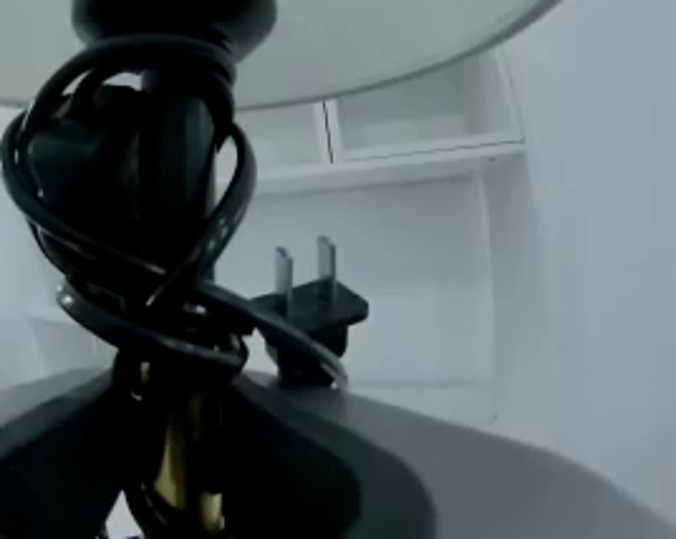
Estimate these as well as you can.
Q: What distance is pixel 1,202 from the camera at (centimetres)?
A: about 91.5 cm
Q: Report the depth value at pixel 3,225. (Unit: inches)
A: about 36.1 in
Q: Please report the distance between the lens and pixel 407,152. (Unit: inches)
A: about 23.1 in
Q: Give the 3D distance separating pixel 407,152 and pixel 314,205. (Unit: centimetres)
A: about 31.5 cm
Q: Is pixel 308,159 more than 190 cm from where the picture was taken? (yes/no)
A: no
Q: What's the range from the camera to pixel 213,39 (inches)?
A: about 3.0 in
